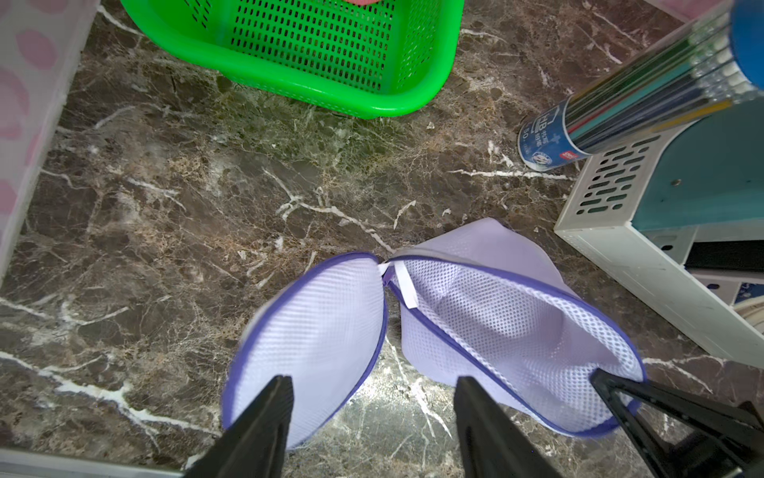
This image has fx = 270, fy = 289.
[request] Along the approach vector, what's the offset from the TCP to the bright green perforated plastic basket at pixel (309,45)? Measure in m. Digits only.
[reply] 0.302
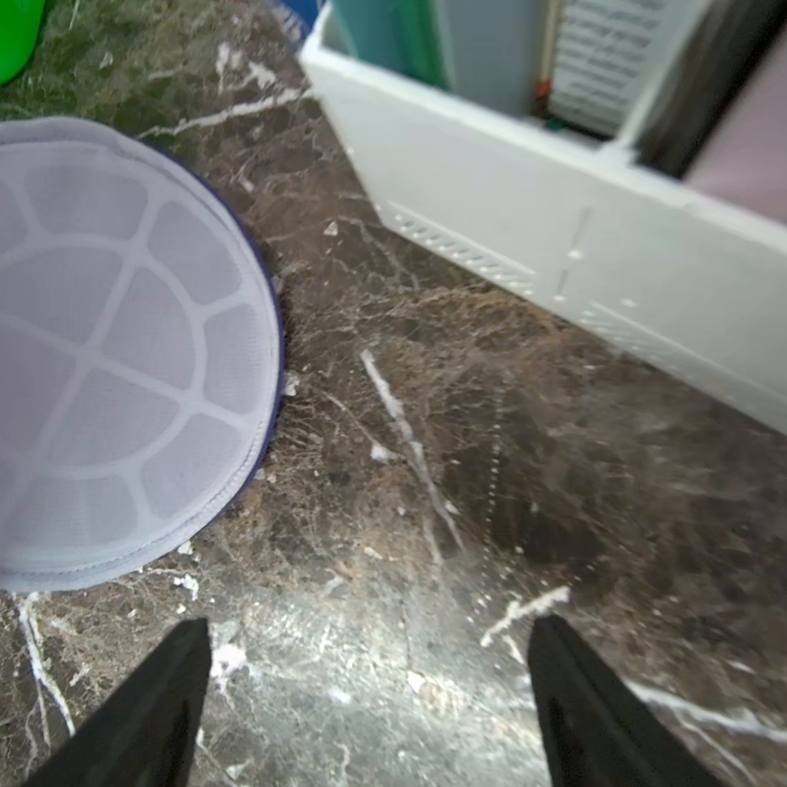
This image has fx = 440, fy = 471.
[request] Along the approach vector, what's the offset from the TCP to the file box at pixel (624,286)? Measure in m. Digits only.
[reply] 0.062
